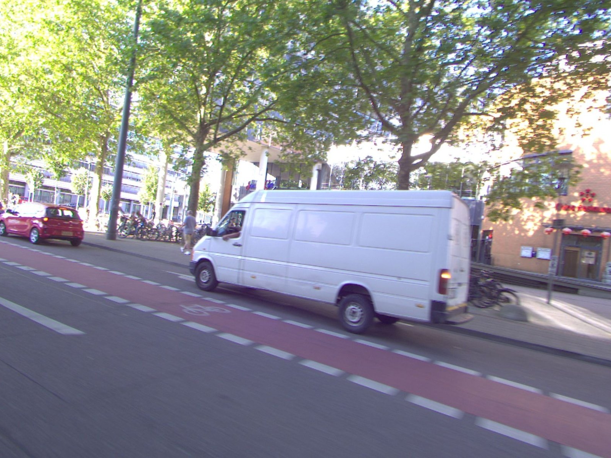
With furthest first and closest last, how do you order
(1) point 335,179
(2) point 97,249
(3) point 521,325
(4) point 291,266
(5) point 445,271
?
(1) point 335,179, (2) point 97,249, (3) point 521,325, (4) point 291,266, (5) point 445,271

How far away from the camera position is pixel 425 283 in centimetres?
613

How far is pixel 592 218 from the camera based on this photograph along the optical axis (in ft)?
90.4

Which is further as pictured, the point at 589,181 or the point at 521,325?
the point at 589,181

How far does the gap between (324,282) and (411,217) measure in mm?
2014

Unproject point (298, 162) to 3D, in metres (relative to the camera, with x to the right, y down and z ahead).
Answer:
(-0.36, -3.44, 20.46)

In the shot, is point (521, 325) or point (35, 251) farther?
point (35, 251)

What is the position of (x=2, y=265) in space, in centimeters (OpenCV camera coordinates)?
(-702, 81, 869)

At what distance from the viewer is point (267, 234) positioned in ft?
26.5

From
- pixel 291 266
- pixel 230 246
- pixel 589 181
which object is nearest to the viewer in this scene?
pixel 291 266

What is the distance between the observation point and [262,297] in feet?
30.2

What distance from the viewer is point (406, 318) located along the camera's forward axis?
20.6ft

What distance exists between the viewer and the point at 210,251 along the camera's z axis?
9011mm

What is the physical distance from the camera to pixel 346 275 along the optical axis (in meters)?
6.93

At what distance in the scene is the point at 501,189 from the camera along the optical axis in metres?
18.2

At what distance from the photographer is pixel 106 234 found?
21267 mm

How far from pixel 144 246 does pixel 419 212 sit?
1372 cm

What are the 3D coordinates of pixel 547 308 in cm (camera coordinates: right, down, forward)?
(870, 275, 1349)

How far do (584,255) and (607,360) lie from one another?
30491mm

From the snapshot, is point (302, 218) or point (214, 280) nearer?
point (302, 218)

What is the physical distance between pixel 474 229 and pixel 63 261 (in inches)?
418

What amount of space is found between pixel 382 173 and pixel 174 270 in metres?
11.4

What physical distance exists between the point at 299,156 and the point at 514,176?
1046cm
